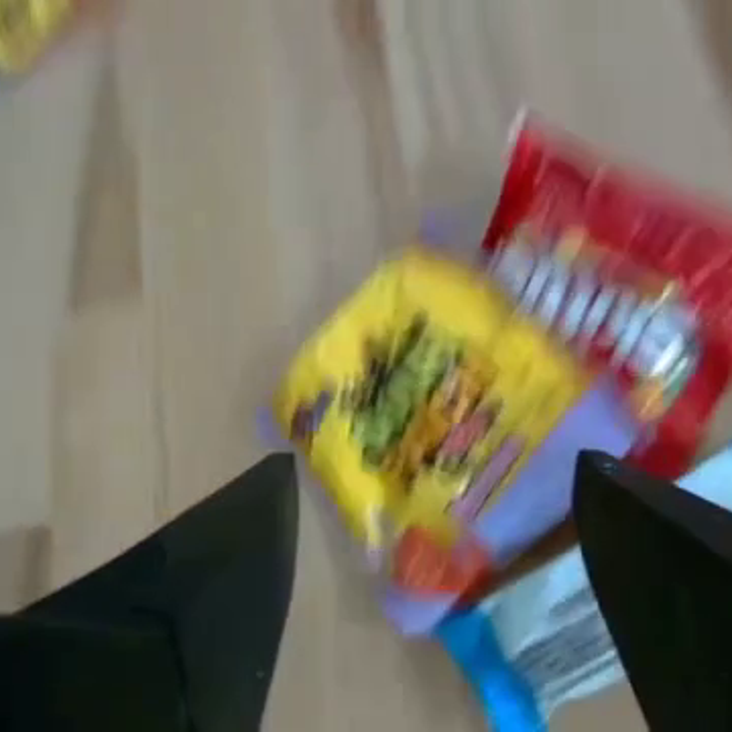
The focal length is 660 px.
<question>Along the gripper's pointing direction, would the yellow packet at (419, 407) lie beyond a 30 millimetres advance?</question>
<answer>yes</answer>
